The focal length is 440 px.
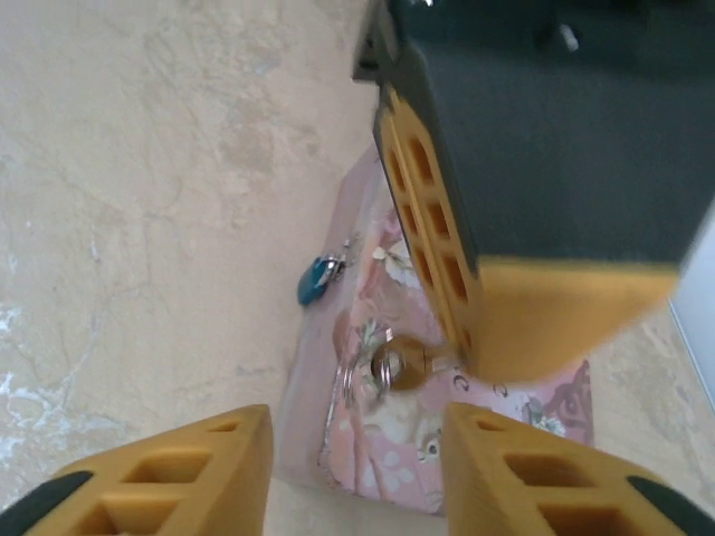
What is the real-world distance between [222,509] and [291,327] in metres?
0.23

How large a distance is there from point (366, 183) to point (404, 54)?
21.0 cm

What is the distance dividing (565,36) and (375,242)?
0.588ft

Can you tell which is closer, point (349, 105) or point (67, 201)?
point (67, 201)

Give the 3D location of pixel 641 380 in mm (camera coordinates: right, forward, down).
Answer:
(299, 455, 120)

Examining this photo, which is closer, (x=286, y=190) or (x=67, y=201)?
(x=67, y=201)

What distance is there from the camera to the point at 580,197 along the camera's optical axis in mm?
70

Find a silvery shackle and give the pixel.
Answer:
(383, 367)

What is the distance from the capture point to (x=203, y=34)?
355 mm

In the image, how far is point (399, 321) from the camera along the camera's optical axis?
23.6cm

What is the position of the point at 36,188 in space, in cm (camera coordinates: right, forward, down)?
(-18.6, 25.5, -4.5)

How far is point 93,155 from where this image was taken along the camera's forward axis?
0.28 m

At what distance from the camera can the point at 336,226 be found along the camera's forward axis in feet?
1.04

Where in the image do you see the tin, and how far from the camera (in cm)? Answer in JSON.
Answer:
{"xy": [389, 452], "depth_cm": 20.4}

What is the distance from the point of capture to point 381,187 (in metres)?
0.26

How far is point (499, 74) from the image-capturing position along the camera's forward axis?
6.7 cm

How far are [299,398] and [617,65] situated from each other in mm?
216

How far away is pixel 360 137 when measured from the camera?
15.51 inches

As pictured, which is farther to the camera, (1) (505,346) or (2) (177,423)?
(2) (177,423)

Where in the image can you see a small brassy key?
(404, 364)
